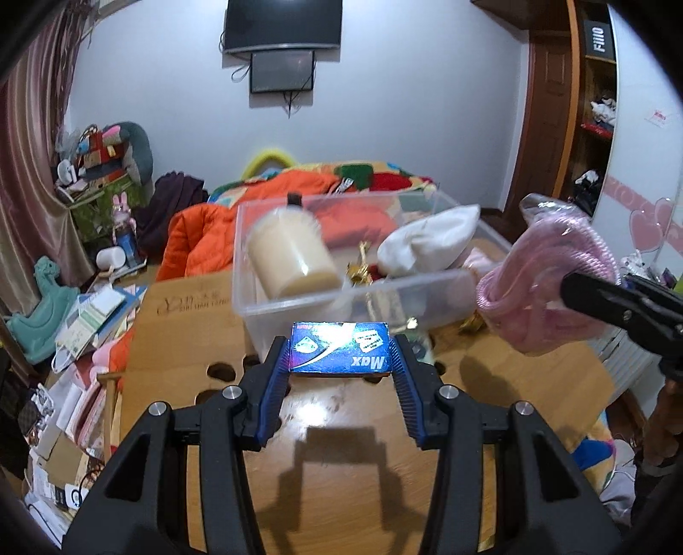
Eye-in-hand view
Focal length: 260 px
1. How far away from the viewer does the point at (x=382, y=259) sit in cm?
25.5
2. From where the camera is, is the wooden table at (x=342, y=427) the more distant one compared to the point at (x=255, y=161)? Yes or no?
no
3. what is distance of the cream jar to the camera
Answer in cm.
16.9
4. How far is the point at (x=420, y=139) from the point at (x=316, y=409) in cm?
205.1
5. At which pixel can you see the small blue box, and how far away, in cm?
(x=340, y=348), 11.9 centimetres
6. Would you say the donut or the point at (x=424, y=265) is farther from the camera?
no donut visible
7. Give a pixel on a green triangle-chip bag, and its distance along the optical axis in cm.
not visible
